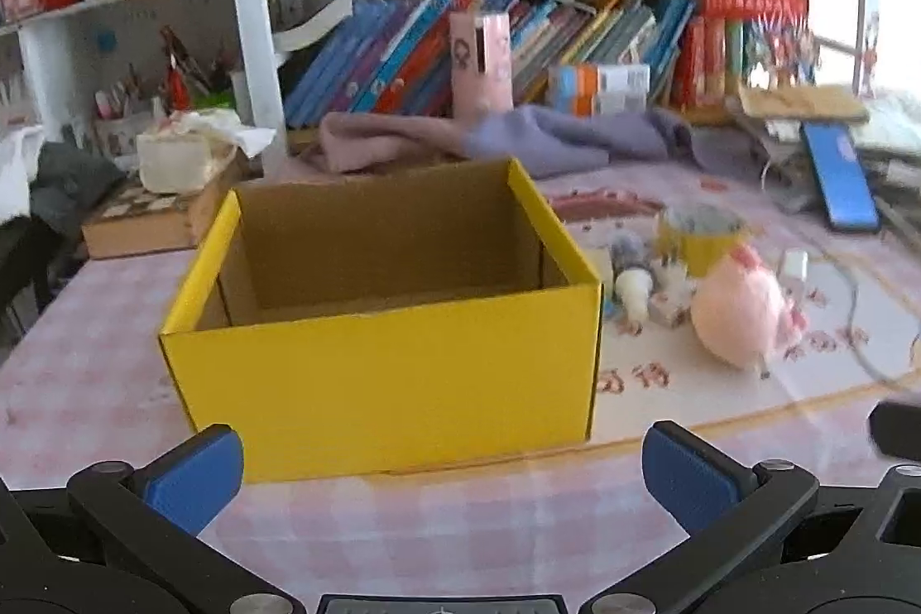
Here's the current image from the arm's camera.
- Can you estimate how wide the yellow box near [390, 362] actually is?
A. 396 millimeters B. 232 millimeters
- B
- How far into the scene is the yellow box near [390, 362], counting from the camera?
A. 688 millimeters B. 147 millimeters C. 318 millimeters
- C
